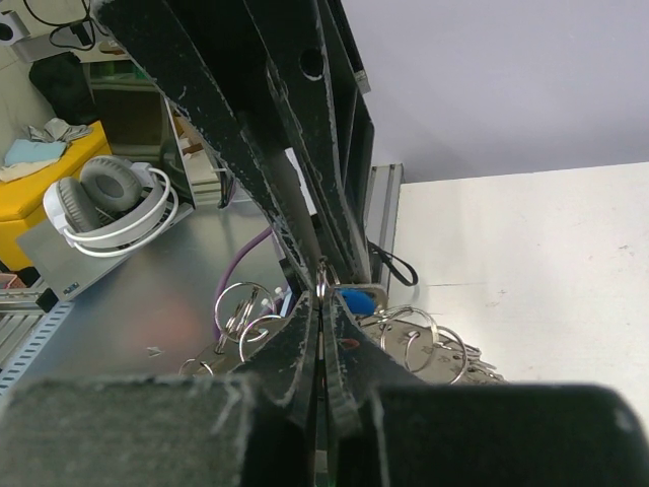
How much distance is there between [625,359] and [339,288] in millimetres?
346

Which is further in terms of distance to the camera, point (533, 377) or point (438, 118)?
point (438, 118)

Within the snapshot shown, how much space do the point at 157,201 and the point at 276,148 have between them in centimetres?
58.3

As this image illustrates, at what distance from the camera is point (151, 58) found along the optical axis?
5.03 inches

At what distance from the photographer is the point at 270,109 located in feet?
0.468

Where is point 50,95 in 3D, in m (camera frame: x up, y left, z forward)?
(0.874, 1.624, 2.583)

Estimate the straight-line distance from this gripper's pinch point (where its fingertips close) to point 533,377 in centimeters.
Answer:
31.7

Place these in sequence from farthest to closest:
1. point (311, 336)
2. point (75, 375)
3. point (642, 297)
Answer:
point (75, 375) > point (642, 297) > point (311, 336)

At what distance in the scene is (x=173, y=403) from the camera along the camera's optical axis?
3.2 cm

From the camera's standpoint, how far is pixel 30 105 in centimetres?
252.1

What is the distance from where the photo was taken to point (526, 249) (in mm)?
499

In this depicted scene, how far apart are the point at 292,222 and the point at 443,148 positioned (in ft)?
1.929

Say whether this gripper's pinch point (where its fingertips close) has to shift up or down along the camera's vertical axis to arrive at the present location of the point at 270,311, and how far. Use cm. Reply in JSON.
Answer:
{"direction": "down", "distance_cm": 6.4}

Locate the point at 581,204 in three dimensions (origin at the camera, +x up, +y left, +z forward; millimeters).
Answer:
(48, -314, 530)

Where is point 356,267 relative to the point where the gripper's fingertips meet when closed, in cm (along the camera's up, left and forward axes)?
(1.0, -1.2, 1.2)

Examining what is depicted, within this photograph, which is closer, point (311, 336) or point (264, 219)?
point (311, 336)

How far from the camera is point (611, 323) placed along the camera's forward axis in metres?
0.404

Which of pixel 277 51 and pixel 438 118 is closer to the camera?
pixel 277 51

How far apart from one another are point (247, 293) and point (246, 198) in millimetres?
221

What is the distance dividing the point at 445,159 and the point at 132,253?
51.5 cm

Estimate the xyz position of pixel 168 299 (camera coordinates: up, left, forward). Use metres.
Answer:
(-0.076, 0.211, 0.593)

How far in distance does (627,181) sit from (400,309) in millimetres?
340

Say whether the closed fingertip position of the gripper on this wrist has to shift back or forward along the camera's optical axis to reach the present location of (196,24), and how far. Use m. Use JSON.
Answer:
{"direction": "back", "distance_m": 0.021}

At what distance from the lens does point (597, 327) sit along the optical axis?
0.405m

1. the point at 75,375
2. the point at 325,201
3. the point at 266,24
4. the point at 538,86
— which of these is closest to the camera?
the point at 266,24

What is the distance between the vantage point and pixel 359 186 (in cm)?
17.6

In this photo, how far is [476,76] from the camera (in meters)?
0.609
